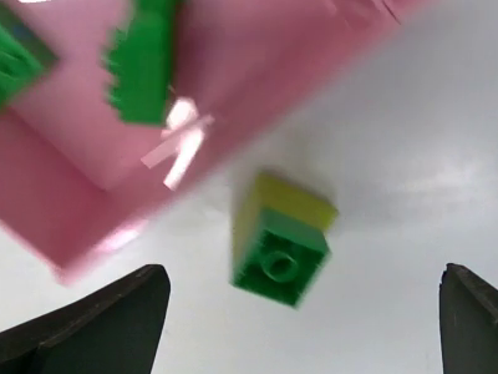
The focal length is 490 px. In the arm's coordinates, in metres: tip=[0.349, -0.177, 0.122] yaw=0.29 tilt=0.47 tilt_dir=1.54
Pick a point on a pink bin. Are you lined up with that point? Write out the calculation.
Pink bin: at (56, 201)
Spot straight below the gripper: (265, 188)
Gap right in the image ~ -0.087 m
Gap up in the image ~ 0.001 m
Image right, in the arm's axes = (cos(yaw), sin(yaw)) = (cos(0.29), sin(0.29)) = (0.958, 0.286)
Image up, in the arm's axes = (-sin(yaw), cos(yaw)) = (-0.286, 0.958)
Move = gap right * image right + gap up * image up = -0.087 * (0.958, 0.286) + 0.001 * (-0.286, 0.958) = (-0.084, -0.024) m
Target = tip + move = (0.349, -0.177) + (-0.084, -0.024) = (0.265, -0.201) m
Distance to move = sqrt((-0.084)**2 + (-0.024)**2) = 0.087 m
Lined up (within 0.02 m)? 0.087 >= 0.02, so no
